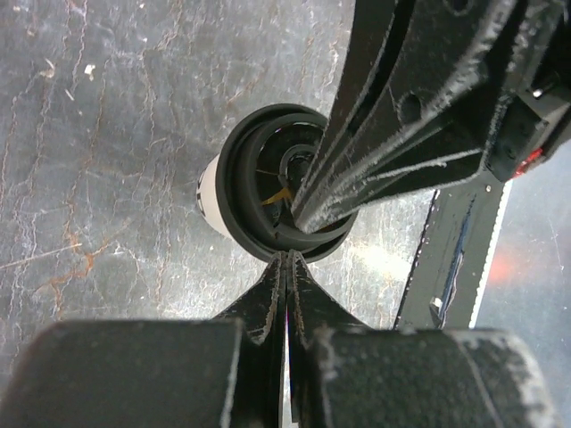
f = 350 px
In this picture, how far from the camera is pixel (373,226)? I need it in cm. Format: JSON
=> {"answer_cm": 36.4}
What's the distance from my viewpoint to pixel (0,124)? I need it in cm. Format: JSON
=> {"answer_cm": 22.1}
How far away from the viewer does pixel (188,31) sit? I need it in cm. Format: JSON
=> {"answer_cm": 27.7}
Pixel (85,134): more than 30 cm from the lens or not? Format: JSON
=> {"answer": false}
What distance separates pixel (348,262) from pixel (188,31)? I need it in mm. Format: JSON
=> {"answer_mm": 249}
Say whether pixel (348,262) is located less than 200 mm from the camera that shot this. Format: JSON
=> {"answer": false}
